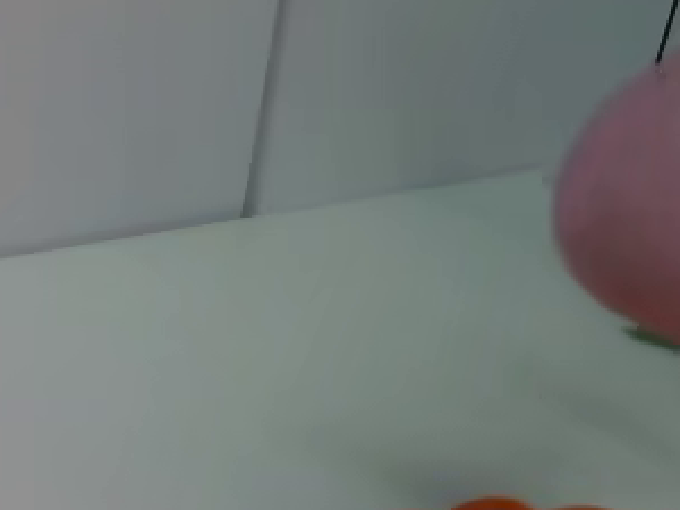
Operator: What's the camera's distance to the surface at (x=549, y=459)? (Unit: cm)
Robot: 47.8 cm
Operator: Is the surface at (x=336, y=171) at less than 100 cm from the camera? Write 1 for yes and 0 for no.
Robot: 1
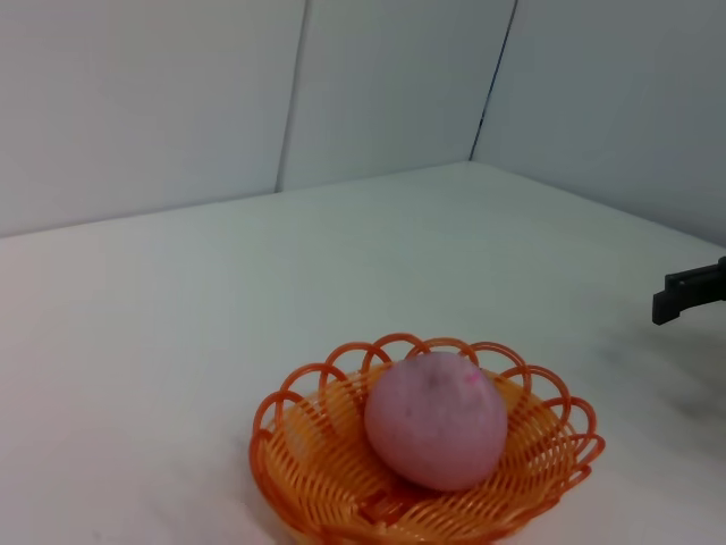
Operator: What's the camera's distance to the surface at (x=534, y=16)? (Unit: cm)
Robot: 83.1 cm
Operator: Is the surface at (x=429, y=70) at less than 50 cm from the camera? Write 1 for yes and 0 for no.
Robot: 0
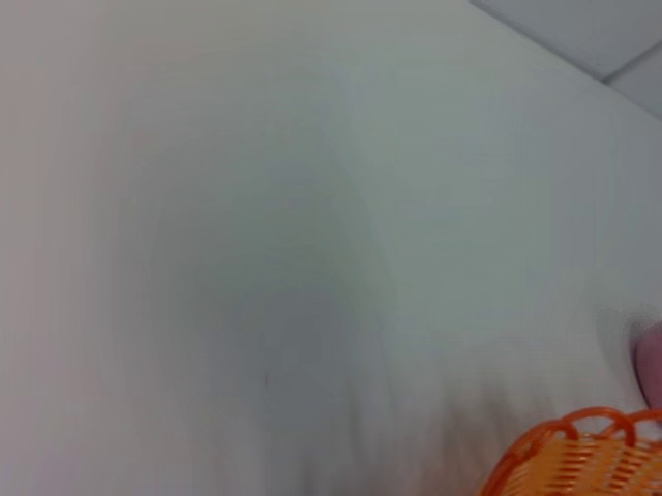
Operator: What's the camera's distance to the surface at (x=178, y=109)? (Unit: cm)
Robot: 21.5 cm
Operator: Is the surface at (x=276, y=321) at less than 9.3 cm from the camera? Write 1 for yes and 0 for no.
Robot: 0
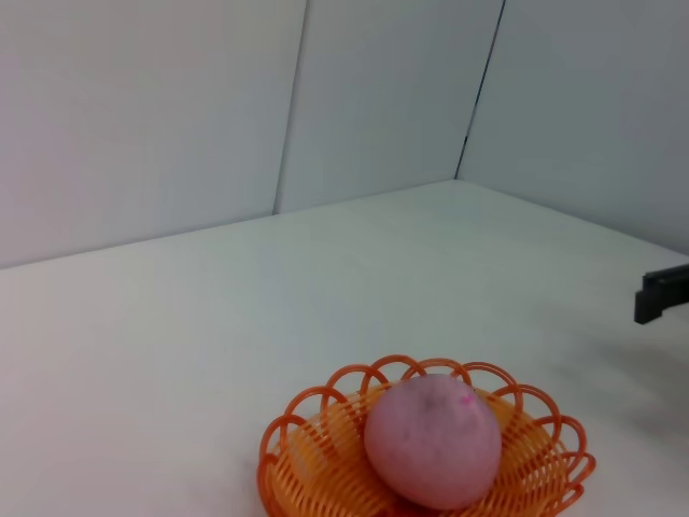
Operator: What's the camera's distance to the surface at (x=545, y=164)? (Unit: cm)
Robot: 85.7 cm
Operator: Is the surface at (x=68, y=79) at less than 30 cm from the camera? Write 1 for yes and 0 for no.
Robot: 0
